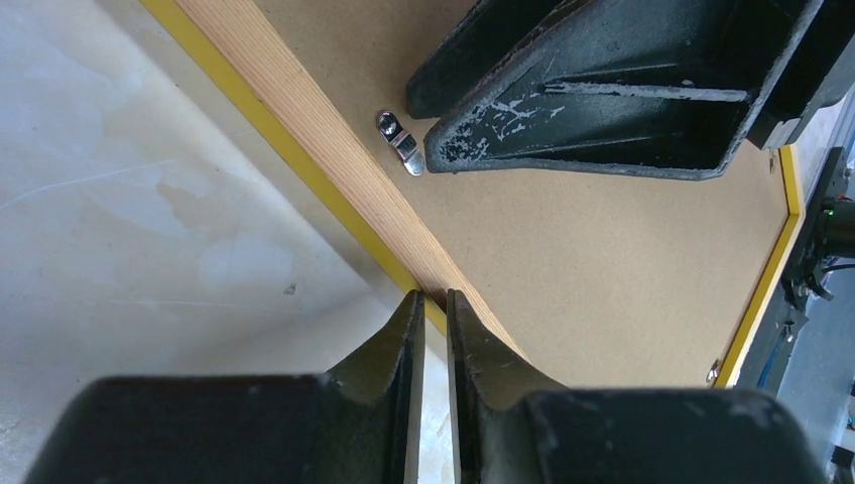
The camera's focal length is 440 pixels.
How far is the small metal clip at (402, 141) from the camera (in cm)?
14.7
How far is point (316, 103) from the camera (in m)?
0.115
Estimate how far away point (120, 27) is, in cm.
10.3
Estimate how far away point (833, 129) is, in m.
0.494
